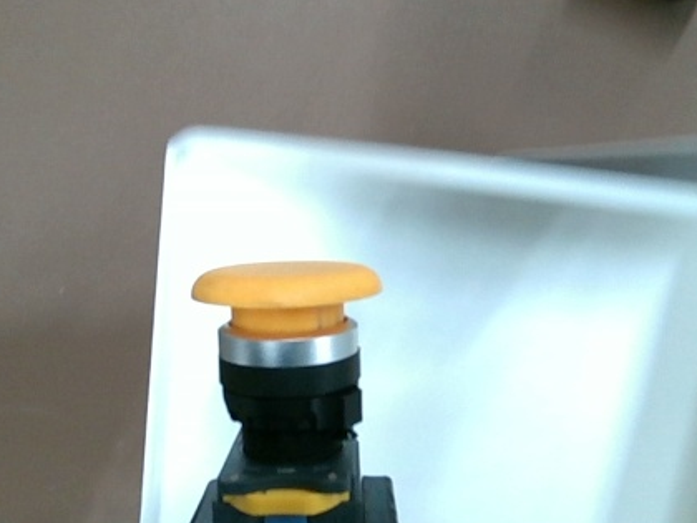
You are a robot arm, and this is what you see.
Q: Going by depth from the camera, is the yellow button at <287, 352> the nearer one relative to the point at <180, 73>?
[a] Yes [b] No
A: [a] Yes
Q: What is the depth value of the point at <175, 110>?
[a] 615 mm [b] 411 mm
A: [b] 411 mm
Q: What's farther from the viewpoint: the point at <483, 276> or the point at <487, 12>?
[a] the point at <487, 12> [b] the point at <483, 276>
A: [a] the point at <487, 12>
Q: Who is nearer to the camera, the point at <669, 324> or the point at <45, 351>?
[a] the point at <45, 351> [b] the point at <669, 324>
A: [b] the point at <669, 324>
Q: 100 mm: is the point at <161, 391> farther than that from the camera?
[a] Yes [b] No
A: [a] Yes
